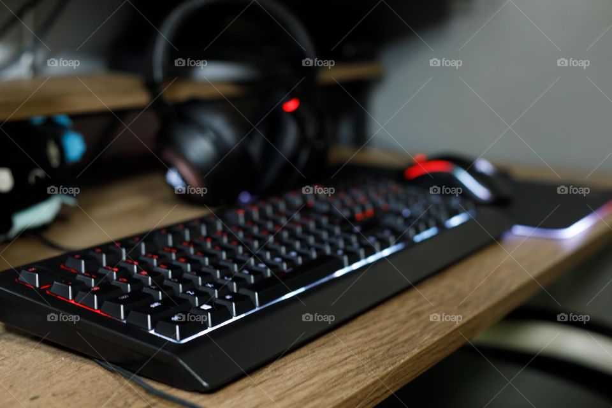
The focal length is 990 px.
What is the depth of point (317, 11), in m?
1.384
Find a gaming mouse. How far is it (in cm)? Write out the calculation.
Position in the image: (461, 178)
Edge pixels: (408, 167), (512, 189)
Apparent size = √((512 - 408)² + (189 - 167)²) = 106 px
Actual size ≈ 11.8 cm
Distance from the camera = focal length × actual size / apparent size = 990 × 11.8 / 106 = 110.2 cm
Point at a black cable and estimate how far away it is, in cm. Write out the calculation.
Position in the image: (53, 243)
Edge pixels: (31, 234), (78, 250)
Apparent size = √((78 - 31)² + (250 - 234)²) = 50 px
Actual size ≈ 4.5 cm
Distance from the camera = focal length × actual size / apparent size = 990 × 4.5 / 50 = 89.1 cm
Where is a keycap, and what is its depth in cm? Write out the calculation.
Position in the image: (292, 280)
Edge pixels: (243, 294), (340, 261)
Apparent size = √((340 - 243)² + (294 - 261)²) = 102 px
Actual size ≈ 8.1 cm
Distance from the camera = focal length × actual size / apparent size = 990 × 8.1 / 102 = 78.6 cm
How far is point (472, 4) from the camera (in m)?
1.281
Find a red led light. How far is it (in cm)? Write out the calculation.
Position in the image: (428, 168)
Edge pixels: (403, 173), (452, 164)
Apparent size = √((452 - 403)² + (173 - 164)²) = 50 px
Actual size ≈ 5.6 cm
Distance from the camera = focal length × actual size / apparent size = 990 × 5.6 / 50 = 110.9 cm
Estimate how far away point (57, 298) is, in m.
0.736
